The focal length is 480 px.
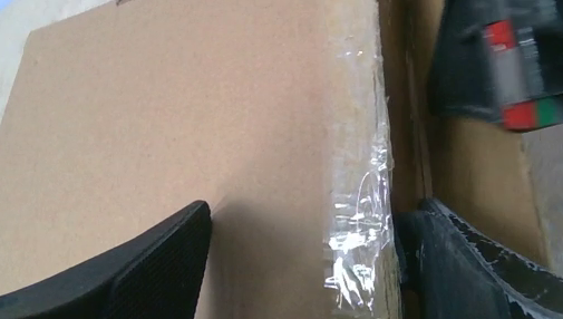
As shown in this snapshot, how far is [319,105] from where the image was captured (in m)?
0.15

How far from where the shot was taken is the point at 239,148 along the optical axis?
6.29 inches

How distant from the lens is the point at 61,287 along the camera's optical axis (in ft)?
0.28

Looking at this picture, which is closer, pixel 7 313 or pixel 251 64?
pixel 7 313

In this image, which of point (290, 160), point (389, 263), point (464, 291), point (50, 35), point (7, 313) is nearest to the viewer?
point (7, 313)

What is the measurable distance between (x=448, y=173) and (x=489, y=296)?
3.36 inches

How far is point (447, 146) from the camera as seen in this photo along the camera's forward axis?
0.16 meters

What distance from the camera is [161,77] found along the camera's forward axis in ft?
0.62

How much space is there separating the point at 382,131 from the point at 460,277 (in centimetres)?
5.1

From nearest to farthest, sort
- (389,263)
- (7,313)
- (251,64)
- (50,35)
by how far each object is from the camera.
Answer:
(7,313) → (389,263) → (251,64) → (50,35)

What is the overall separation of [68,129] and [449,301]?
16.5 centimetres

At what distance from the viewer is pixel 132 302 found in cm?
9.2

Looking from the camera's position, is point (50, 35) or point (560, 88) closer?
point (560, 88)

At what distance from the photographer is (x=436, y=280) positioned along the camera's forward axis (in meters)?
0.12

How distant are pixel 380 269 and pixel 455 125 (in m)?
0.06

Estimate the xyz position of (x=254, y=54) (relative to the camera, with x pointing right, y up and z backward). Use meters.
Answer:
(-0.009, 0.037, -0.170)

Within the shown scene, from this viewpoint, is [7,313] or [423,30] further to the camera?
[423,30]

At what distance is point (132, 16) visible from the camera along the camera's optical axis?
211mm

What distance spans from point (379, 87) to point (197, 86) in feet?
0.23

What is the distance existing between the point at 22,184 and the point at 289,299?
0.13 metres

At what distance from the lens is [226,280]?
146 millimetres

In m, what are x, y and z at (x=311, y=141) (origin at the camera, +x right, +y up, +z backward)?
(0.010, 0.006, -0.147)

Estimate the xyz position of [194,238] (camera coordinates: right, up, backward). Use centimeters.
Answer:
(-2.2, -2.0, -13.1)
